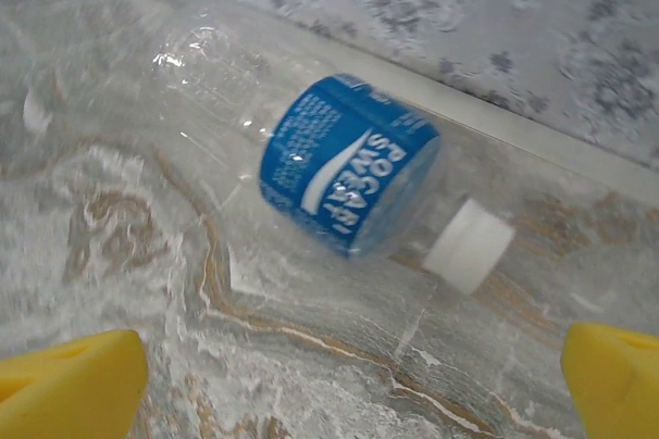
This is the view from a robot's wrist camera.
Q: From the camera's view, a person staring at the wallpaper located at (561, 23) hears 'look at the bottle located at (344, 159)'. Which way do they turn, left or right?
A: left
Q: Turn the image upside down: which of the bottle located at (344, 159) or the wallpaper located at (561, 23) would now appear lower?
A: the wallpaper
Q: If the arm is centered on the wallpaper located at (561, 23) and needs to be centered on the bottle located at (344, 159), does it move right or left in the camera view?
A: left
